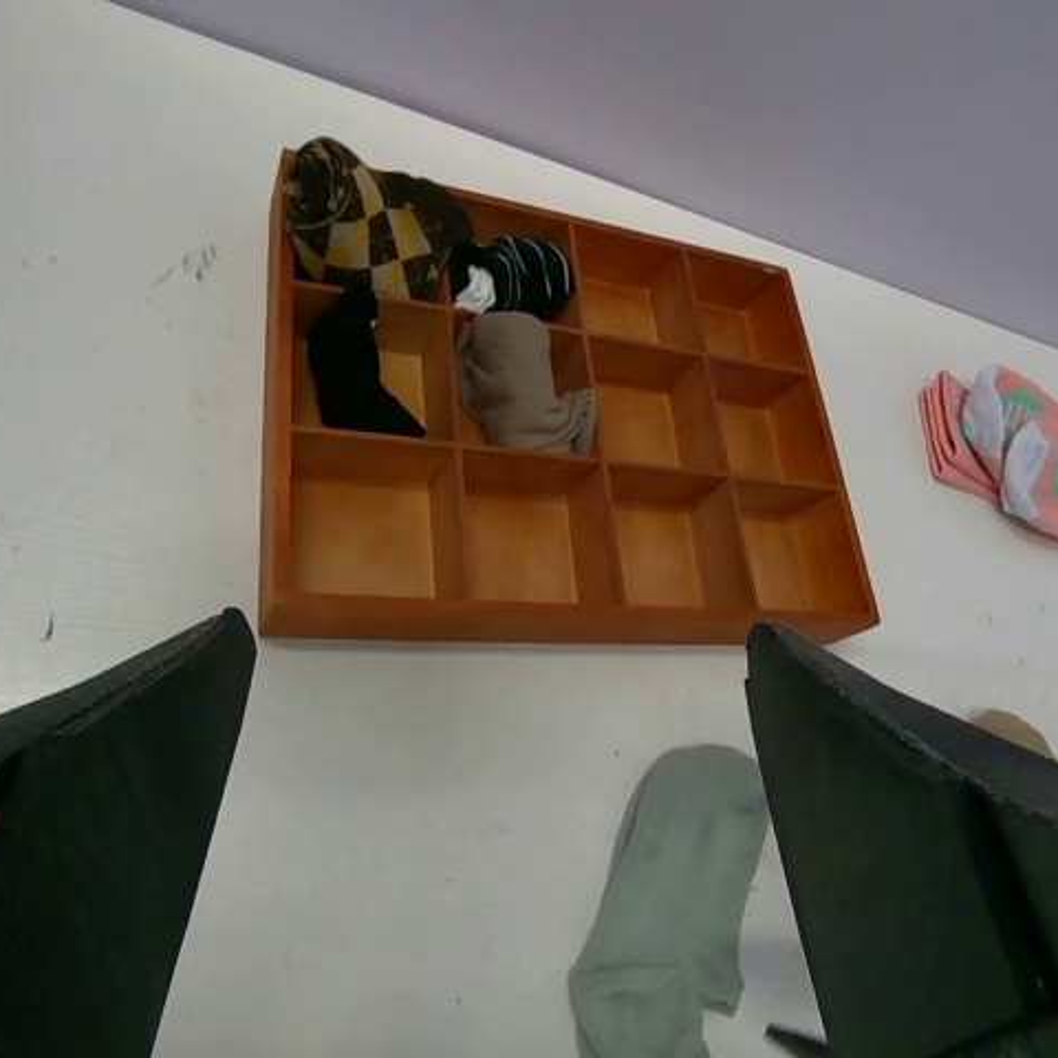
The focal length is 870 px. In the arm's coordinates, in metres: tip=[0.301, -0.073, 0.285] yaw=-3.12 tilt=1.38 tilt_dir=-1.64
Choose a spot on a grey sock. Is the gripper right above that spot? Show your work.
Grey sock: pixel (657, 964)
Spot straight below the gripper: (254, 836)
Gap right in the image: about 0.200 m
Gap up in the image: about -0.046 m
Image right, in the arm's axes = (cos(yaw), sin(yaw)) = (cos(-3.12), sin(-3.12)) = (-1.000, -0.022)
Image up, in the arm's axes = (-sin(yaw), cos(yaw)) = (0.022, -1.000)
Move = gap right * image right + gap up * image up = 0.200 * (-1.000, -0.022) + (-0.046) * (0.022, -1.000) = (-0.201, 0.042) m
New position = tip + move = (0.301, -0.073) + (-0.201, 0.042) = (0.100, -0.031) m
Length of the move = sqrt((-0.201)^2 + 0.042^2) = 0.205 m
Lined up (within 0.02 m)? 0.205 >= 0.02, so no
